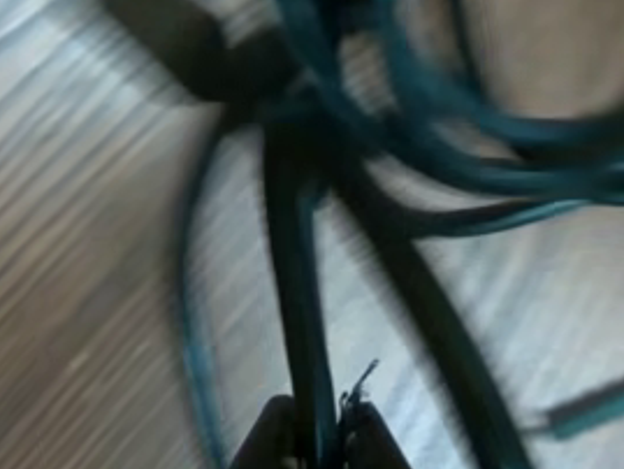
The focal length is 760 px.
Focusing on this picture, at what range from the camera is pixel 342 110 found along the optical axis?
27.8 cm

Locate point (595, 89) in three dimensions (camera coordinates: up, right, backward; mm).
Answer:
(55, 108, -279)

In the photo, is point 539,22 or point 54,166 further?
point 539,22

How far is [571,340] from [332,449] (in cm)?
22.7

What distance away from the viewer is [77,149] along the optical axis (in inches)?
9.27

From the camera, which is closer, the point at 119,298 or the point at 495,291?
the point at 119,298

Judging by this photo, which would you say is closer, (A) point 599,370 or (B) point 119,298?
(B) point 119,298

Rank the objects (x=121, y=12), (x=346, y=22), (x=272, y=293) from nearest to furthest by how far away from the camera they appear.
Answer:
(x=121, y=12) → (x=272, y=293) → (x=346, y=22)

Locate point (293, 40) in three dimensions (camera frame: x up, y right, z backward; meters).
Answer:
(0.067, -0.006, -0.257)

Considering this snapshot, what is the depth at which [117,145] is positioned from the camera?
0.24 metres

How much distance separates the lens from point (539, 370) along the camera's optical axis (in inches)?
11.21

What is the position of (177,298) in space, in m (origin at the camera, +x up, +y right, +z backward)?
(-0.020, -0.043, -0.248)

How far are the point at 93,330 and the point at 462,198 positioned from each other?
134 millimetres

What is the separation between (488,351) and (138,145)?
0.475ft

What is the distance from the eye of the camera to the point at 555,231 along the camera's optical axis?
28.0 centimetres

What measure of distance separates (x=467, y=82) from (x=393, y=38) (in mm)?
33

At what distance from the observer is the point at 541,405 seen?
0.939 feet

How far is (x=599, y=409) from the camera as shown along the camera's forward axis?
0.29 m

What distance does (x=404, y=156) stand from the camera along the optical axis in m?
0.27

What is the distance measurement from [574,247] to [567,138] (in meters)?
0.04

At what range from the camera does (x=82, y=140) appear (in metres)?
0.24

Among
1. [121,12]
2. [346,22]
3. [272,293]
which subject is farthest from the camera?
[346,22]

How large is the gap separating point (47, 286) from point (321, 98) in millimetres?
114
